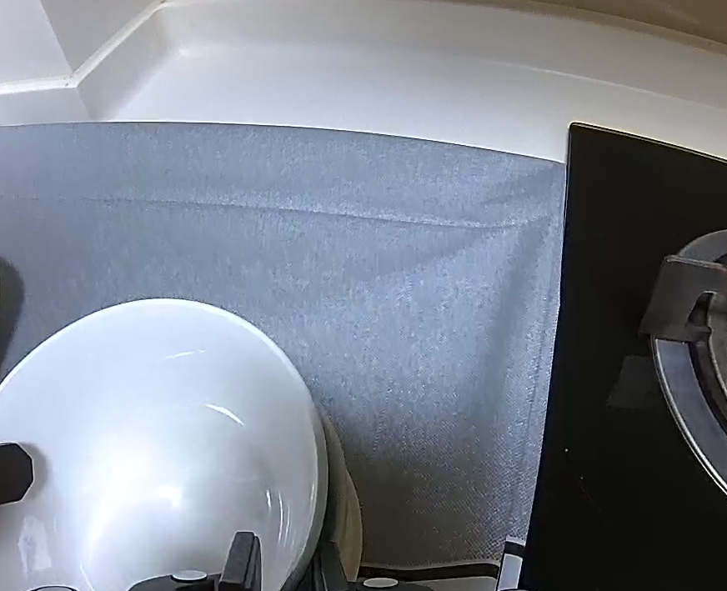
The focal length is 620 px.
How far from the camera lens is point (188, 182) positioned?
1.333 ft

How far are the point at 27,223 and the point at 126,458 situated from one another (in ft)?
0.991

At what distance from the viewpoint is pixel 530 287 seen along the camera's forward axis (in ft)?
0.996

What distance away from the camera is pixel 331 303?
33.0cm

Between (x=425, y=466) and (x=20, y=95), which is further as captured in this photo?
(x=20, y=95)

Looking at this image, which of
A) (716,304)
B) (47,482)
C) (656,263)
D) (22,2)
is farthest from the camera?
(22,2)

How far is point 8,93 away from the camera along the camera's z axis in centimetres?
45.5

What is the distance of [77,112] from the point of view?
18.11 inches

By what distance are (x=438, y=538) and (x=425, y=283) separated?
139 mm

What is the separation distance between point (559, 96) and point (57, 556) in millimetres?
449

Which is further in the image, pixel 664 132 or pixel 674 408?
pixel 664 132

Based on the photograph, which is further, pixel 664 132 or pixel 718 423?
pixel 664 132

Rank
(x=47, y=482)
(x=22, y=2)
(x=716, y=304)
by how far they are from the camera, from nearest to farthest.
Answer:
(x=47, y=482)
(x=716, y=304)
(x=22, y=2)

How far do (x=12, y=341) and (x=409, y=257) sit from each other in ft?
0.790

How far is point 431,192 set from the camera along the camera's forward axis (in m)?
0.381

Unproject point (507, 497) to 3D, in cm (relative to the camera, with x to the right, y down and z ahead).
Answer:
(6.0, 7.9, 23.9)

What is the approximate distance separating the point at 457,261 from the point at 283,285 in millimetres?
96

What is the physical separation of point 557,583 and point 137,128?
0.421m

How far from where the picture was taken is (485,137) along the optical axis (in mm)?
421

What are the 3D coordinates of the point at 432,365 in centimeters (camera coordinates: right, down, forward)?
(3.3, 3.3, 30.0)

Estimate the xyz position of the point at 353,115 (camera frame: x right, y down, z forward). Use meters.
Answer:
(-0.005, -0.133, 0.447)

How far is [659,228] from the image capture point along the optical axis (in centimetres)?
35.3

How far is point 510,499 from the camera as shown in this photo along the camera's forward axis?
0.778 ft
